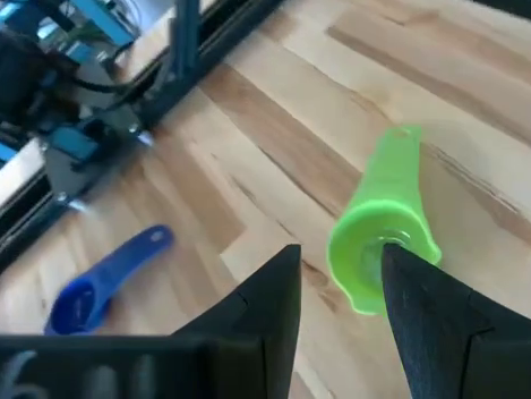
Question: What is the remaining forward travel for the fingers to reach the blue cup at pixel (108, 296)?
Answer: 17.3 cm

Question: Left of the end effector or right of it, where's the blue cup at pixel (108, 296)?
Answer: Left

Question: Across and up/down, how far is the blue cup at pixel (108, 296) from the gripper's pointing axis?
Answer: 19.0 cm to the left and 13.4 cm down

